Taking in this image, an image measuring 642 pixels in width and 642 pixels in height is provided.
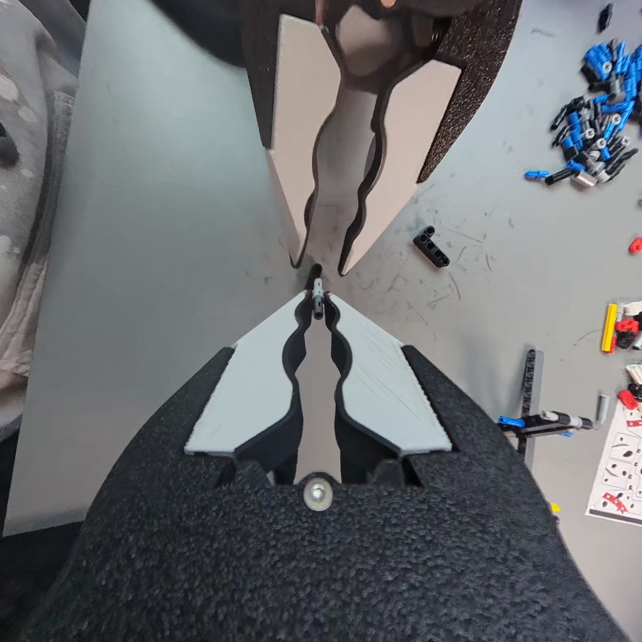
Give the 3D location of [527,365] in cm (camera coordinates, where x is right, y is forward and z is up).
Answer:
(16.8, 22.0, -3.6)

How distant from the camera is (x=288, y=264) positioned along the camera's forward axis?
19.2 centimetres

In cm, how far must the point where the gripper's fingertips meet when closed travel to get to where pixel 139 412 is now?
15.0

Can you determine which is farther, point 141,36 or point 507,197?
point 507,197

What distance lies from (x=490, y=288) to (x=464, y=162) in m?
0.099

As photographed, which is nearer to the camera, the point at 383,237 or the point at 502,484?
the point at 502,484

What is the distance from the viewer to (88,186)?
0.172 meters

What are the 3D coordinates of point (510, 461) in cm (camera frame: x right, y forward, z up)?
(4.3, 6.1, -3.2)

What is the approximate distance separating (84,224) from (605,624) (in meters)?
0.259

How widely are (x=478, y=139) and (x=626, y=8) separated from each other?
0.540 feet

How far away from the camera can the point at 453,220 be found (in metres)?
0.206

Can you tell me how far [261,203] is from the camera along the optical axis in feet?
0.614

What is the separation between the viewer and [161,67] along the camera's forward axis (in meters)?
0.174

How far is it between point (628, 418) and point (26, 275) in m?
0.471

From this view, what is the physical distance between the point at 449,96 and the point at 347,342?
0.347 feet

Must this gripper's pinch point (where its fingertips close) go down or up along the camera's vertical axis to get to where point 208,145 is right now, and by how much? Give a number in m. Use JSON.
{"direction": "up", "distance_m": 0.103}

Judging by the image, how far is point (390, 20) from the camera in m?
0.105

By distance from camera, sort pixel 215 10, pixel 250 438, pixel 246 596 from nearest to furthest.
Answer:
pixel 246 596 < pixel 250 438 < pixel 215 10

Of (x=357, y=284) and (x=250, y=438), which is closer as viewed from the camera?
(x=250, y=438)

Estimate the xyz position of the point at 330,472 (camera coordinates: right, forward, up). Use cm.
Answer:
(0.7, 20.6, -11.5)

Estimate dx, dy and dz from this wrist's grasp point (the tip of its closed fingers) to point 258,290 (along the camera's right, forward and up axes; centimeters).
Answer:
(-4.4, 3.8, 0.7)

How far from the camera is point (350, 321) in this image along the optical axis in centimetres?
10.9

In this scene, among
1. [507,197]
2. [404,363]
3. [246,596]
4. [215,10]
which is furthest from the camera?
[507,197]

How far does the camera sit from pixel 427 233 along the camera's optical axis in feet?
0.643

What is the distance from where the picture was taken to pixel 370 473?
0.248 feet

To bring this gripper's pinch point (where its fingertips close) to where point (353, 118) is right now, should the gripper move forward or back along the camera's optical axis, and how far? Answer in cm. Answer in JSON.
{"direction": "forward", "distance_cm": 3.9}

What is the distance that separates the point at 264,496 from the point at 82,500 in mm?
219
